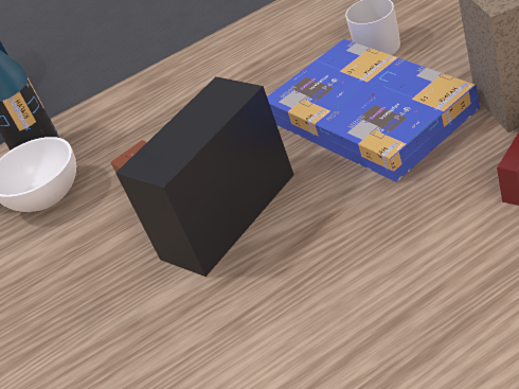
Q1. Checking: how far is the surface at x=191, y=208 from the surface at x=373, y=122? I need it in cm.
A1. Approx. 20.2 cm

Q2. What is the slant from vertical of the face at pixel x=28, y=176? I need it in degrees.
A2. Approx. 42 degrees

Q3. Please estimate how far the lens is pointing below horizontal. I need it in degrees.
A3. Approx. 39 degrees

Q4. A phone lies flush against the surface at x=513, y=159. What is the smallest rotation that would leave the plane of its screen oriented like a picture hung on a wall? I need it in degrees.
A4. Approx. 90 degrees

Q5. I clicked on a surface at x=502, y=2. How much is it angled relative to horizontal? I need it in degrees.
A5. Approx. 0 degrees

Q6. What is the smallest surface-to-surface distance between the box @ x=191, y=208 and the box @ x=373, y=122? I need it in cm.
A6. Approx. 4.5 cm

